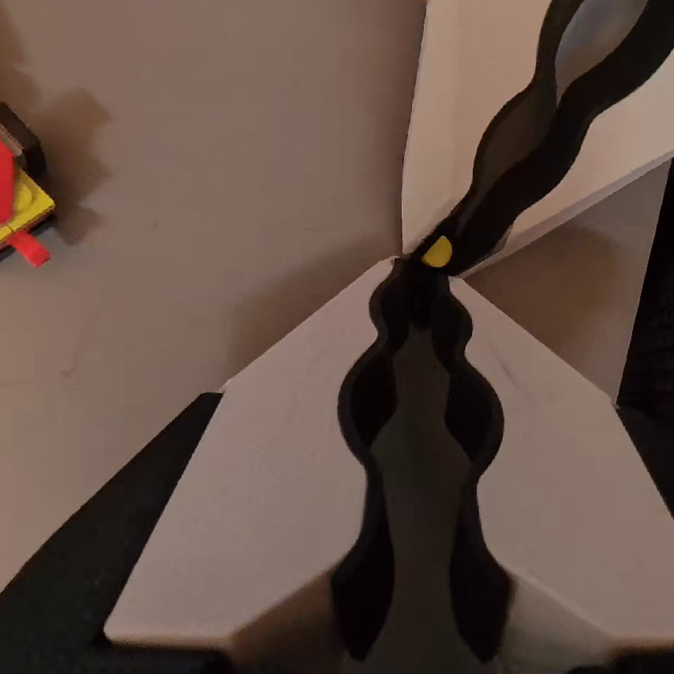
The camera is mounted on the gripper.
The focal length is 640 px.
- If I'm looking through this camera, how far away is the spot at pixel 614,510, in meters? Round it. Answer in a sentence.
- From the lens, the spot at pixel 614,510 is about 0.07 meters away.
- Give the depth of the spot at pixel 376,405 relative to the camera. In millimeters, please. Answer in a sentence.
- The spot at pixel 376,405 has a depth from the camera of 104 millimeters.
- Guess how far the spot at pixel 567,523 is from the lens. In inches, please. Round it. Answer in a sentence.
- Measured from the camera, the spot at pixel 567,523 is 3 inches away.
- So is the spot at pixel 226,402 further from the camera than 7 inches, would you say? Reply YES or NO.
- NO.
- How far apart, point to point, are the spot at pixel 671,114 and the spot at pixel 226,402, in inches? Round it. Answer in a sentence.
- The straight-line distance between the spot at pixel 671,114 and the spot at pixel 226,402 is 4 inches.
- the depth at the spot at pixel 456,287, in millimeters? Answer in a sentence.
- The camera sees the spot at pixel 456,287 at a depth of 125 millimeters.
